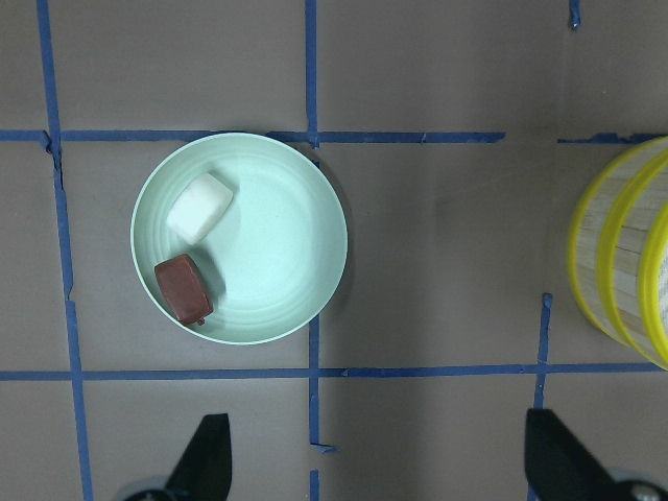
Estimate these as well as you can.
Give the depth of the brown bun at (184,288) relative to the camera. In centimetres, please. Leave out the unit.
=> 45.5
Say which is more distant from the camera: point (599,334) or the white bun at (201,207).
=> point (599,334)
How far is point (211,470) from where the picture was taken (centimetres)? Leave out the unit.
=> 12.7
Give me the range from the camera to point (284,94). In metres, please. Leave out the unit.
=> 0.450
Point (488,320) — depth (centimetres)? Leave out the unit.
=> 51.3
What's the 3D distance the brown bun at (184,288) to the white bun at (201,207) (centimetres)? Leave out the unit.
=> 7.8
